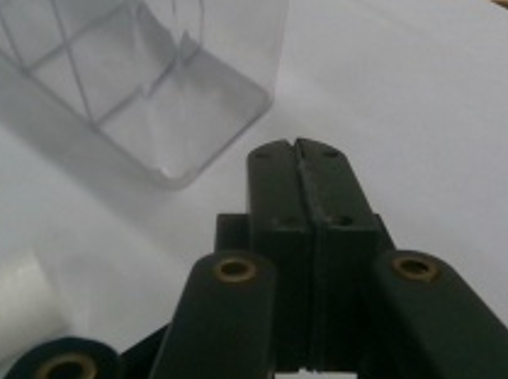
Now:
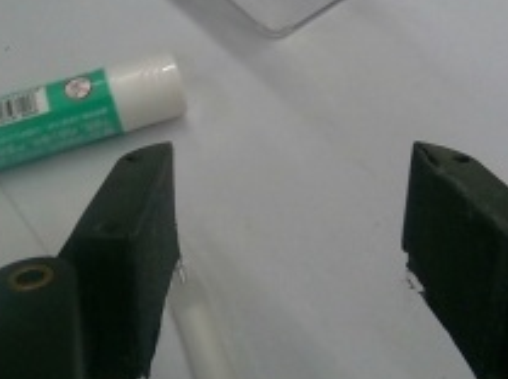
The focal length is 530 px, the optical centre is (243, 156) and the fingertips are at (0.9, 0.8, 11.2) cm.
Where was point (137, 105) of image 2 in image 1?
out of view
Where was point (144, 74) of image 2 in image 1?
out of view
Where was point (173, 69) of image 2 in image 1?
[36, 271]
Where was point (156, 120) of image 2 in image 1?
[26, 343]
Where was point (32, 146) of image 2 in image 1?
out of view
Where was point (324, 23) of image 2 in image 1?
[234, 157]
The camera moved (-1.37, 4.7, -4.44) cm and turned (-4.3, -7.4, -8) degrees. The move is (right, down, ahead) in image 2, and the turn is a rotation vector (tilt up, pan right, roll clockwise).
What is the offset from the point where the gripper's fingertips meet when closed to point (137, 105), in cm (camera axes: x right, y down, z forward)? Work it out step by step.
Match in image 1: out of view, so can't triangulate
Depth by eye ≈ 19.2 cm
Right of the camera = (x - centre x) * depth / focal length = (137 - 243) * 19.2 / 530 = -3.8 cm
Down from the camera = (y - centre y) * depth / focal length = (105 - 156) * 19.2 / 530 = -1.8 cm
From the fingertips = (right, down, depth) - fingertips = (-3.8, -1.8, 19.2) - (0.9, 0.8, 11.2) = (-4.7, -2.6, 8.0) cm
Would the fingertips close on that exact spot? no
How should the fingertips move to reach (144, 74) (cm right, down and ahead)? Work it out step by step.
Match in image 1: out of view, so can't triangulate
Depth by eye ≈ 19.2 cm
Right of the camera = (x - centre x) * depth / focal length = (144 - 243) * 19.2 / 530 = -3.6 cm
Down from the camera = (y - centre y) * depth / focal length = (74 - 156) * 19.2 / 530 = -3.0 cm
From the fingertips = (right, down, depth) - fingertips = (-3.6, -3.0, 19.2) - (0.9, 0.8, 11.2) = (-4.5, -3.8, 8.0) cm
Would the fingertips close on that exact spot? no
